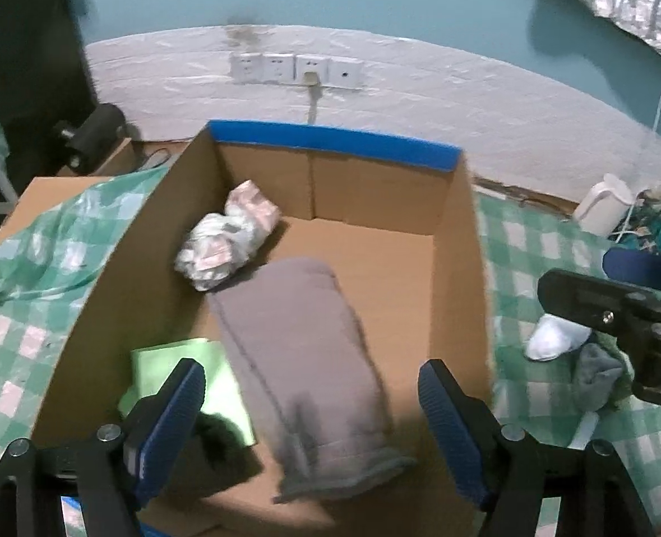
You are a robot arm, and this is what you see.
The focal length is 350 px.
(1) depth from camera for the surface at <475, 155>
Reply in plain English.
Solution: Somewhere near 35.8 inches.
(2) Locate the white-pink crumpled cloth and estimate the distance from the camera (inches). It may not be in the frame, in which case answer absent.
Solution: <228, 241>, 10.6 inches
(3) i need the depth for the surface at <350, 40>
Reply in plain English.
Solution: Somewhere near 27.2 inches.
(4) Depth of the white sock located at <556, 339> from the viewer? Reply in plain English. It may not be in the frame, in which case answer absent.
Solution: About 10.0 inches from the camera.
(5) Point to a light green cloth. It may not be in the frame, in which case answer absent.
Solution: <222, 386>
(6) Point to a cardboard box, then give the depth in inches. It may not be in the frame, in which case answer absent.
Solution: <458, 252>, 9.5 inches
